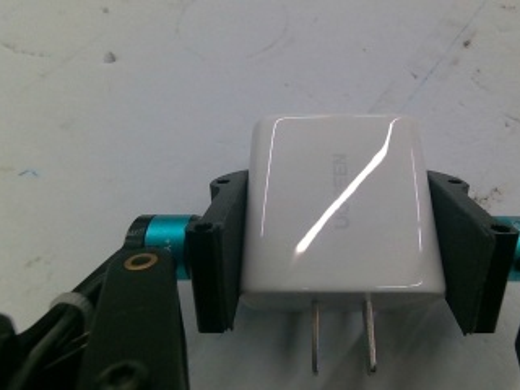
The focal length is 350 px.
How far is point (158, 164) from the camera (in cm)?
12.5
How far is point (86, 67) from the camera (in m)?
0.148
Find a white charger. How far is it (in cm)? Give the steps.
Location: (343, 254)
Opposite edges: (244, 243), (437, 243)
Apparent size = 437 - 244 = 193 px
Physical size ≈ 4.1 cm
Distance = focal length · physical size / apparent size = 350 · 4.1 / 193 = 7.4 cm
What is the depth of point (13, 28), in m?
0.161
